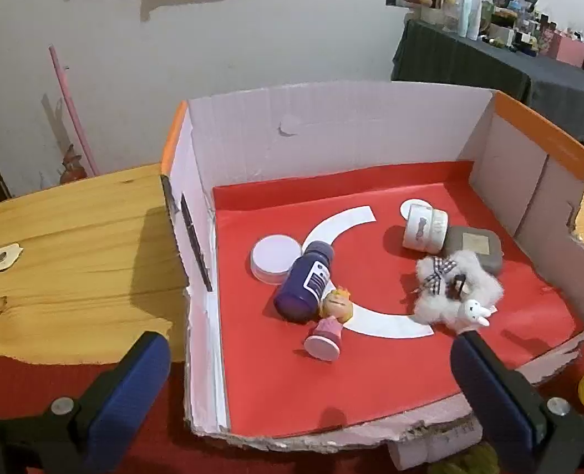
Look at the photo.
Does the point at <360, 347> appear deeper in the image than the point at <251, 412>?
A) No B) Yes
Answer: B
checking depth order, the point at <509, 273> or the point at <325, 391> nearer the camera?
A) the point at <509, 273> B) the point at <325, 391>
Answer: B
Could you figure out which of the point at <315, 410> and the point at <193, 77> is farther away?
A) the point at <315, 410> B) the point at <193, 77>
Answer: B
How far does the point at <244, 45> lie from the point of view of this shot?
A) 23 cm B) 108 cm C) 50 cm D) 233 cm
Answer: B
